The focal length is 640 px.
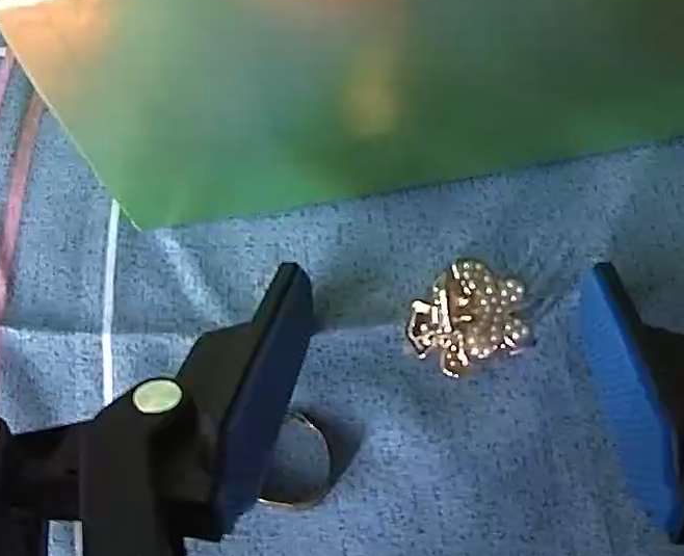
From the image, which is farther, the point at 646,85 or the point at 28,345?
the point at 28,345

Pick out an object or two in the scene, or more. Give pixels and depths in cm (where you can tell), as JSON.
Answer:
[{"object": "beaded brooch", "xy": [470, 317], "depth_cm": 12.9}, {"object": "green box", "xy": [548, 68], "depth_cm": 10.6}, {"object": "small ring", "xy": [304, 457]}]

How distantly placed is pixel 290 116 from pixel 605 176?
0.076m

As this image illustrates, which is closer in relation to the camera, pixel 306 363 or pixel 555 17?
pixel 555 17

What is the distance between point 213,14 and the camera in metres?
0.085

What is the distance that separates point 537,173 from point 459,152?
24mm

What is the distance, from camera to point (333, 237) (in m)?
0.141

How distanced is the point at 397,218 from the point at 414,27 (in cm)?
5.5

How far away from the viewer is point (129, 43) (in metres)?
0.089

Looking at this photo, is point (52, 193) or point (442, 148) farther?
point (52, 193)

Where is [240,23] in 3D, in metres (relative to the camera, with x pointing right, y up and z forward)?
(-0.016, 0.036, 0.088)

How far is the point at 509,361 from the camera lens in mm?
126

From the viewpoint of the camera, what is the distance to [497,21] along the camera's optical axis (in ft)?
0.305

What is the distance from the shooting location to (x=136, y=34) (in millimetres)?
87

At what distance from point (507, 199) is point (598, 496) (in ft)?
0.224

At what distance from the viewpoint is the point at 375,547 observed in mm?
115

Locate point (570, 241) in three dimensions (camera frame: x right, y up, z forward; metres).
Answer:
(0.050, 0.007, 0.134)

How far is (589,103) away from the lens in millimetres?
119
